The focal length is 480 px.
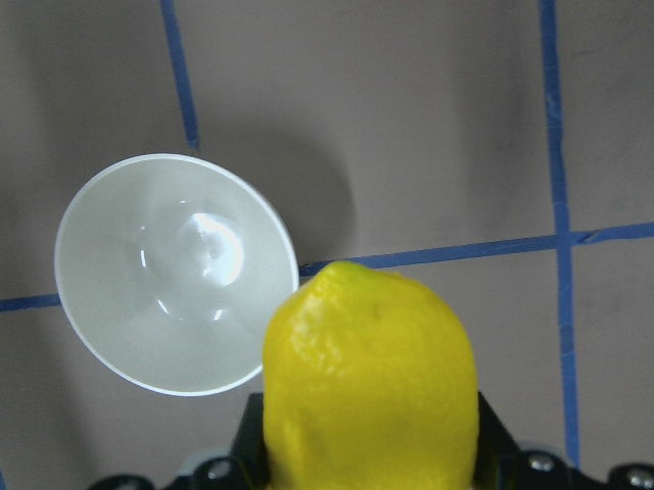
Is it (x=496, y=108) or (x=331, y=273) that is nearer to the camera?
(x=331, y=273)

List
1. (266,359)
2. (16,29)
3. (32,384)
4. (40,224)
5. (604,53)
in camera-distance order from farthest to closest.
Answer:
(32,384) > (40,224) > (16,29) > (604,53) > (266,359)

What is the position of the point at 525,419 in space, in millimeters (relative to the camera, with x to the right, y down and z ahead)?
(148, 132, 359)

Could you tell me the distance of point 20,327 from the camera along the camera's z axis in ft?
1.265

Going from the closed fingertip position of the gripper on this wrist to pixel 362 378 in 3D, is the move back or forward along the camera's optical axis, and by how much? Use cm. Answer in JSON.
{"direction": "back", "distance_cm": 3.0}

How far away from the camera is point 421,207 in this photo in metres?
0.331

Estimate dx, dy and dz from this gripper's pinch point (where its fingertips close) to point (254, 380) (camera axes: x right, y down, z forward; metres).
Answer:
(-0.071, 0.050, 0.218)

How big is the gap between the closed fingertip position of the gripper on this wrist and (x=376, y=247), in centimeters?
19.1

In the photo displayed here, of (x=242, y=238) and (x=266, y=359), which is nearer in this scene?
(x=266, y=359)

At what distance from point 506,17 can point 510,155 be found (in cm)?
8.6

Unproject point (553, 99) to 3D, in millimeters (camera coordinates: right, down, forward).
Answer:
(145, -94, 308)

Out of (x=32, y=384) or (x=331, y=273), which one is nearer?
(x=331, y=273)

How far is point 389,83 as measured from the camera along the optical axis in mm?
315

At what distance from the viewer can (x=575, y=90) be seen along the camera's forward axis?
0.305 metres

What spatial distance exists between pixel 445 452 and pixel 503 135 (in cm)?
24.0

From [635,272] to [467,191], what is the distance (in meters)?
0.129

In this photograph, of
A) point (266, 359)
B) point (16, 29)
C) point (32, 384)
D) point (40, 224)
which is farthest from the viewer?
point (32, 384)

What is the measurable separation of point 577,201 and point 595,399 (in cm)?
15.0

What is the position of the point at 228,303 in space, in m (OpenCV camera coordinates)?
(-0.074, 0.043, 0.350)

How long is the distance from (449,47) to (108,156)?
0.250 m

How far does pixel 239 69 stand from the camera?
1.059ft

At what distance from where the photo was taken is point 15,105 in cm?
34.4

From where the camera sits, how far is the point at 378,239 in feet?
1.114

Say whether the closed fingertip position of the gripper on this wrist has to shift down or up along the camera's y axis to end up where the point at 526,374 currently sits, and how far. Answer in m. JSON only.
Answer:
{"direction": "down", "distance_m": 0.038}

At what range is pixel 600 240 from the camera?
0.324m

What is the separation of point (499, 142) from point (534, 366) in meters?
0.166

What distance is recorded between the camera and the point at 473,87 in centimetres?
31.1
